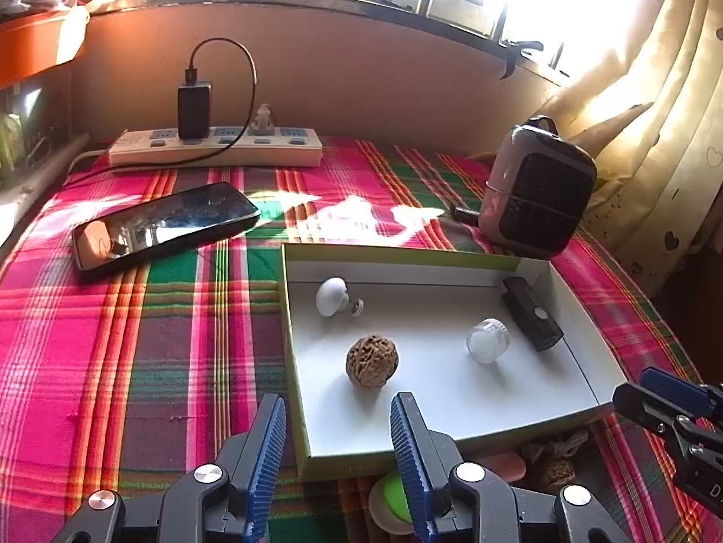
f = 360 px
- Which is farther from the spot the photo was taken from, the walnut at x=370, y=358 or the white knob at x=488, y=339?
- the white knob
